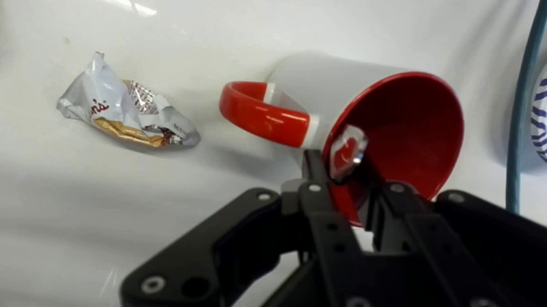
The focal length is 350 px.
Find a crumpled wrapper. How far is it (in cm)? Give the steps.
Location: (123, 103)
Edge pixels: (75, 79), (167, 145)
Apparent size = √((167 − 75)² + (145 − 79)²) = 113 px
Real size ≈ 7.0 cm
Distance from the camera = focal length × real size ÷ apparent size = 350 × 7.0 ÷ 113 = 21.7 cm
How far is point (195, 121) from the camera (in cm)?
27.3
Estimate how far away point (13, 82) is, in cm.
23.8
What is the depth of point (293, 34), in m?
0.26
